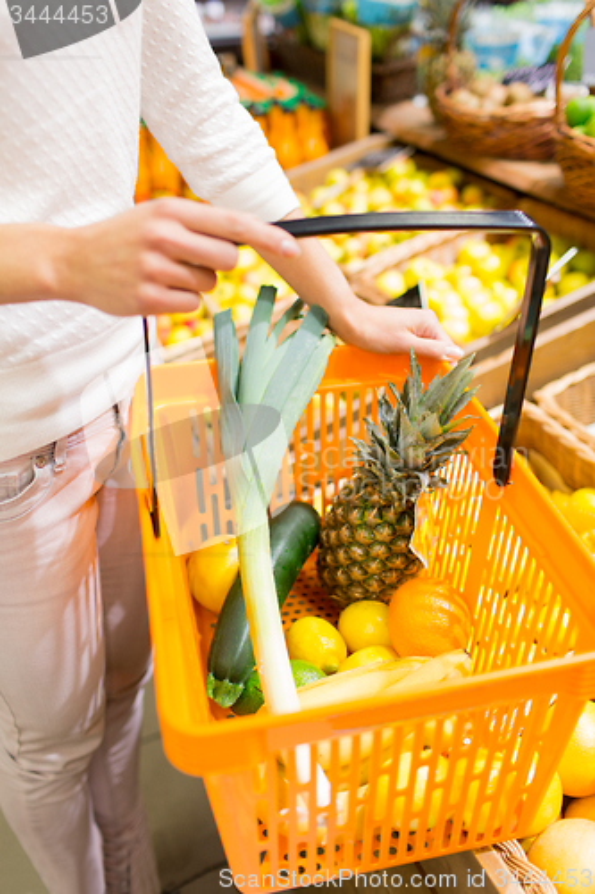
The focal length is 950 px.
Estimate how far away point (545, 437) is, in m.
1.199
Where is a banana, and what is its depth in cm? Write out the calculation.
Location: (354, 683)
Edge pixels: (259, 710), (429, 660)
Size in the image = sqrt((429 - 259)**2 + (710 - 660)**2) = 177 px
Physical size ~ 14.8 cm
Distance from the camera = focal length * physical size / size in the image = 950 * 14.8 / 177 = 79.4 cm
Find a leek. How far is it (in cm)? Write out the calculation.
Location: (259, 462)
Edge pixels: (267, 286), (302, 780)
Size in the image = sqrt((302 - 267)**2 + (780 - 286)**2) = 495 px
Physical size ~ 43.8 cm
Distance from the camera = focal length * physical size / size in the image = 950 * 43.8 / 495 = 84.1 cm
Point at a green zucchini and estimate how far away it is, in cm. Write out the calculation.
Location: (234, 612)
Edge pixels: (209, 696), (308, 503)
Size in the image = sqrt((308 - 209)**2 + (696 - 503)**2) = 217 px
Physical size ~ 19.7 cm
Distance from the camera = focal length * physical size / size in the image = 950 * 19.7 / 217 = 86.2 cm
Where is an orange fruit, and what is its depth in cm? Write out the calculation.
Location: (427, 617)
Edge pixels: (388, 615), (472, 623)
Size in the image = sqrt((472 - 388)**2 + (623 - 615)**2) = 84 px
Physical size ~ 7.7 cm
Distance from the camera = focal length * physical size / size in the image = 950 * 7.7 / 84 = 87.1 cm
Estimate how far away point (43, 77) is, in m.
0.720
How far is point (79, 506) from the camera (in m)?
0.859
